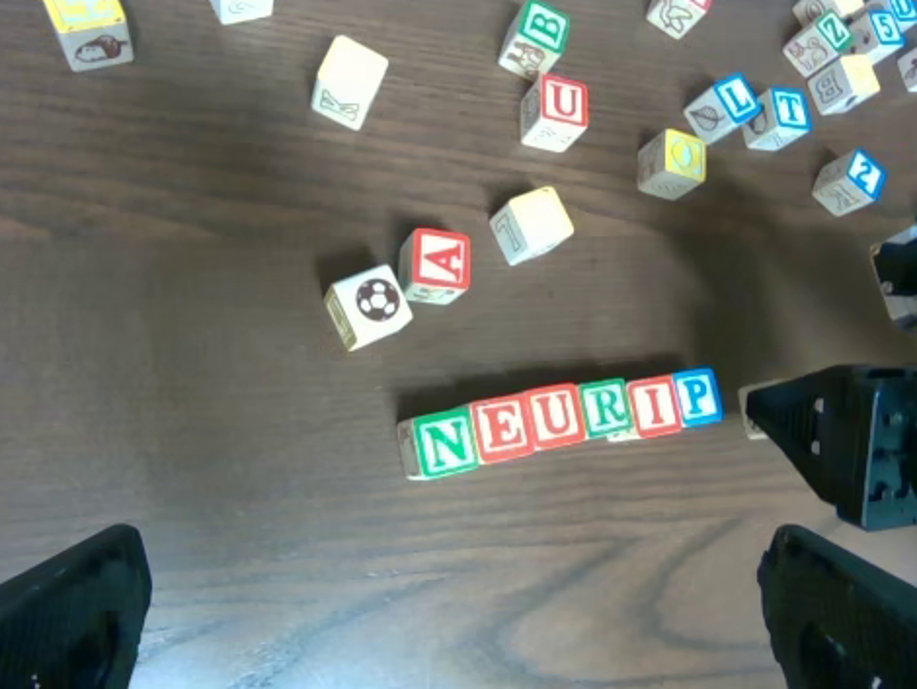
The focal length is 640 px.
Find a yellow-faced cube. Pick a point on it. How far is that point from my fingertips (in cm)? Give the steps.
Where the fingertips would meet: at (443, 563), depth: about 9.5 cm
Yellow-faced cube: at (672, 155), depth: about 38.5 cm
Ahead = object depth - fingertip depth = 38.5 - 9.5 = 29.0 cm
Right of the fingertips: about 13.6 cm
Down from the fingertips: about -14.5 cm
Total distance = sqrt(ahead^2 + right^2 + down^2) = sqrt(29.0^2 + 13.6^2 + (-14.5)^2) = 35.2 cm
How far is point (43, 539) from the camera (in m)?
0.265
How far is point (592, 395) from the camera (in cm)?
33.1
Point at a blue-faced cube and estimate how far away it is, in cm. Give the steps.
Location: (781, 123)
Opposite edges: (777, 88), (777, 149)
Apparent size = 149 - 88 = 61 px
Physical size: about 4.1 cm
Depth = focal length * physical size / apparent size = 640 * 4.1 / 61 = 43.0 cm
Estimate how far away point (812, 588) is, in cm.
8.1
